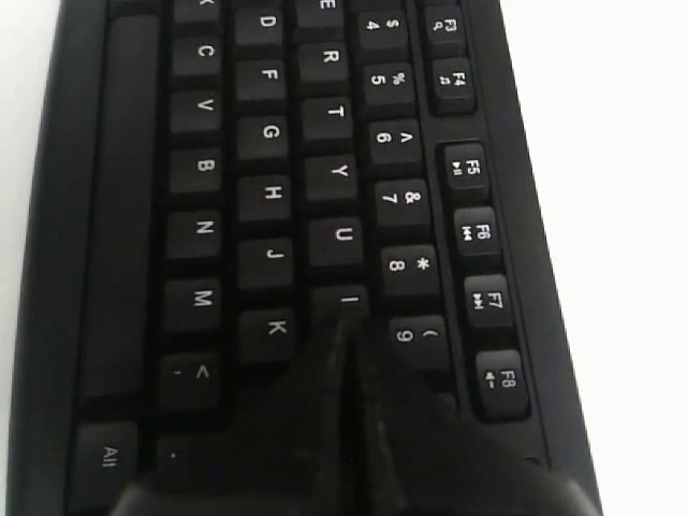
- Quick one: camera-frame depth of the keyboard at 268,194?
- 14.7 centimetres.
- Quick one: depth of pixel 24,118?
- 17.4 centimetres.
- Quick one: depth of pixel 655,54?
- 18.1 centimetres.
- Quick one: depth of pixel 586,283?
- 15.7 centimetres.
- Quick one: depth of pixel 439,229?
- 14.5 centimetres.
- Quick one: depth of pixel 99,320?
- 13.7 centimetres.
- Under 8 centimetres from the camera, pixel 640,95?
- no
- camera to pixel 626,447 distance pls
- Around 14.4 centimetres.
